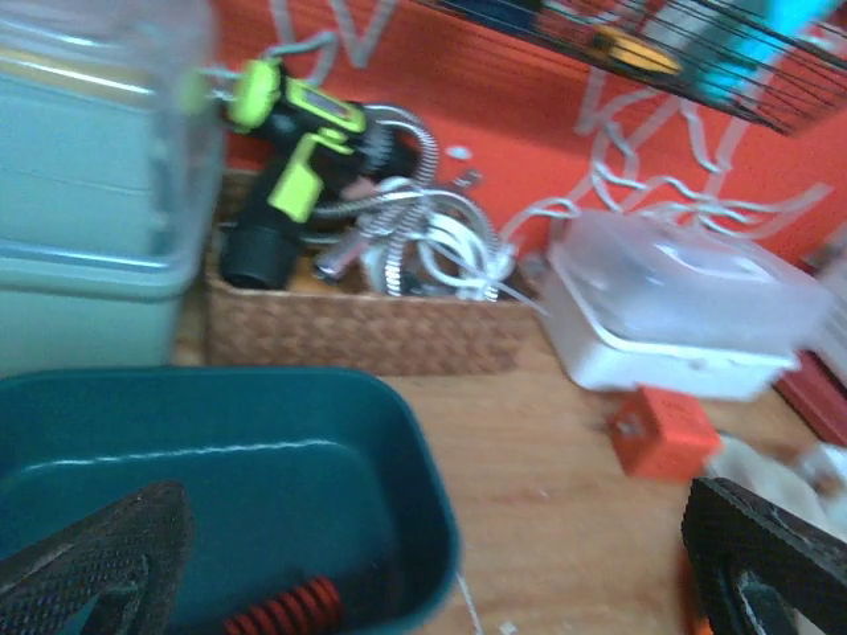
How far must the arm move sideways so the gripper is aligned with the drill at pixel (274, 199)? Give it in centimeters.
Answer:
11.4 centimeters to the left
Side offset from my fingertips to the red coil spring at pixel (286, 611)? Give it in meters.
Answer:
0.074 meters to the left
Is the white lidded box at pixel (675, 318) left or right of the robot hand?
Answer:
right
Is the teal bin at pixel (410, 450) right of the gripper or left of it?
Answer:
left
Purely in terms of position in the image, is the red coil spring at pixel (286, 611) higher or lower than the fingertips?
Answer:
lower
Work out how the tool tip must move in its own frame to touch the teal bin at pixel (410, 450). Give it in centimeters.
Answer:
1.6 centimeters to the left; 13.6 centimeters down; 18.1 centimeters forward
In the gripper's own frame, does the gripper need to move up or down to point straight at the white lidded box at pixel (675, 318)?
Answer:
down
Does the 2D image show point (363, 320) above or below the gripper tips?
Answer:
above
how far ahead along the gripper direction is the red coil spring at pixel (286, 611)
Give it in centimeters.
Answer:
9.4 centimeters
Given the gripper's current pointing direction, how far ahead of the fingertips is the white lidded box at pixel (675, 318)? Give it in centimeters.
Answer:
35.6 centimeters
